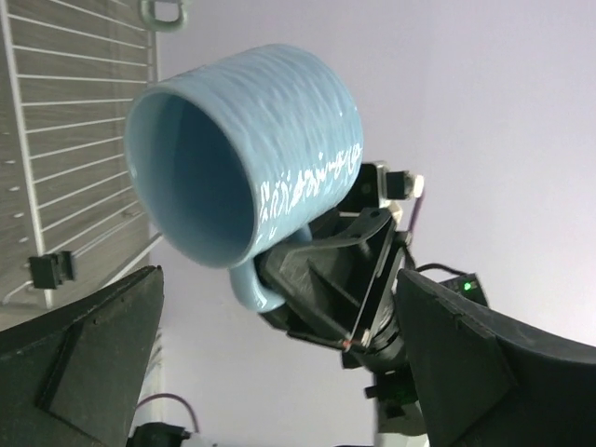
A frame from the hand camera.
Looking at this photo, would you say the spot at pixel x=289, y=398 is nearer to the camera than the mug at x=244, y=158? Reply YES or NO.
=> NO
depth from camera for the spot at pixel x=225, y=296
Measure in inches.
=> 31.6 in
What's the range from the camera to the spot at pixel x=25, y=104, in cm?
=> 39.3 cm
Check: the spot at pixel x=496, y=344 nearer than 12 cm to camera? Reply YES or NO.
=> YES
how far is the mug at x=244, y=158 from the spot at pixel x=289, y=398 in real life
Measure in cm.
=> 79.6 cm
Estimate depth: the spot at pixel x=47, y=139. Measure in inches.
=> 17.2 in
